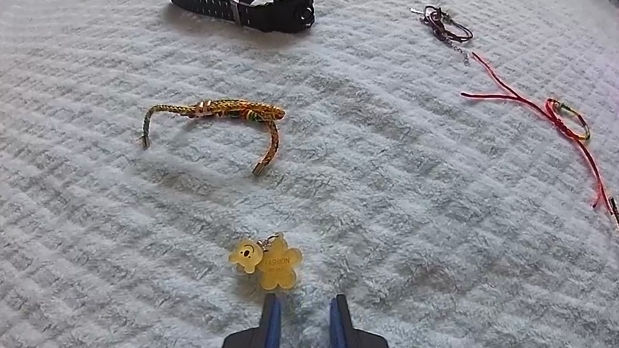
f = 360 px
Of the statements the black watch is nearer or the yellow flower charm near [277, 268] is nearer, regarding closeness to the lens, which one holds?
A) the black watch is nearer B) the yellow flower charm is nearer
B) the yellow flower charm is nearer
If this image were a map with north pointing up, which of the yellow flower charm or the black watch would lie further north?
A) the black watch B) the yellow flower charm
A) the black watch
